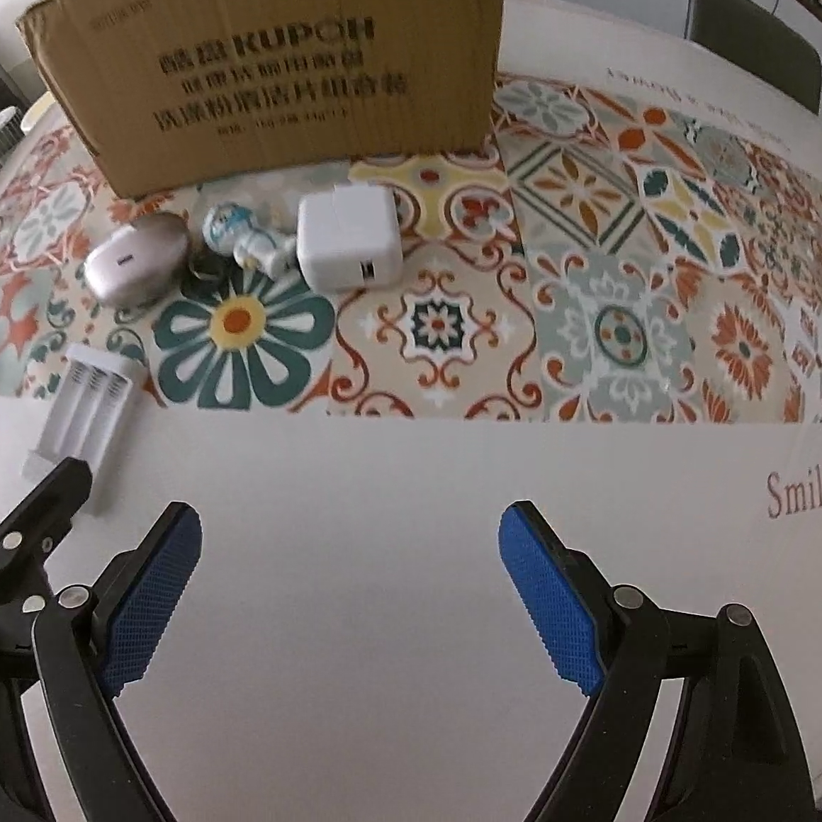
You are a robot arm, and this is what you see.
would the white square power adapter be more than 90 millimetres across
No.
Work out how far the patterned table runner is from the camera's viewpoint.
About 195 millimetres.
What's the z-distance of the cardboard box from the camera?
About 150 millimetres.
